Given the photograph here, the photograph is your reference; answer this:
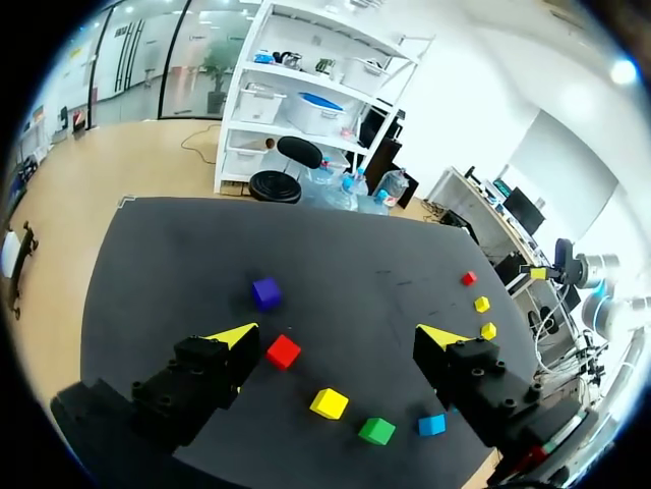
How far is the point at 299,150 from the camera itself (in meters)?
1.132

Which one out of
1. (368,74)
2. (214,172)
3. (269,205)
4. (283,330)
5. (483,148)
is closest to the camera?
(283,330)

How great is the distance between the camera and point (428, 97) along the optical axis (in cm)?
174.9

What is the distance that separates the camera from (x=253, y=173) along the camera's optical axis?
140.4cm

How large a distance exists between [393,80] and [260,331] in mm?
2394

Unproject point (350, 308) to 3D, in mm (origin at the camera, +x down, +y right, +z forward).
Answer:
(95, 24, 335)

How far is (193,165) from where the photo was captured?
1.473m

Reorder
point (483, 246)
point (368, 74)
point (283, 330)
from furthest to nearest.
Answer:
point (483, 246) → point (368, 74) → point (283, 330)

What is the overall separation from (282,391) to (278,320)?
0.098 m

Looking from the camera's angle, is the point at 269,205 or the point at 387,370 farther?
the point at 269,205

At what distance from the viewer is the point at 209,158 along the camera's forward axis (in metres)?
1.615

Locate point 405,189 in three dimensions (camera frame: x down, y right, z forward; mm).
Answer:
(-650, 766, 2208)

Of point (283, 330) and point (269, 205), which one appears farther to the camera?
point (269, 205)

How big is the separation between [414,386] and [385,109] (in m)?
1.628

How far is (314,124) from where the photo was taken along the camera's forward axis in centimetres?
124.2

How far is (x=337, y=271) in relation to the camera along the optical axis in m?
0.377

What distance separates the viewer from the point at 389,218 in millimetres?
588

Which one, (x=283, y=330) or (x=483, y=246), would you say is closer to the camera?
(x=283, y=330)

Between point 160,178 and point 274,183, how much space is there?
1.063 m

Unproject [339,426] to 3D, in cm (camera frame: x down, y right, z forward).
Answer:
(22.2, 0.4, 20.1)

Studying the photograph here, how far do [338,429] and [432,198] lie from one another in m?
3.069

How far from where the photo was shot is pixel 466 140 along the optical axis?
2.175 meters

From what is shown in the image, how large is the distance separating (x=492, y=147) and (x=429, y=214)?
1535 mm
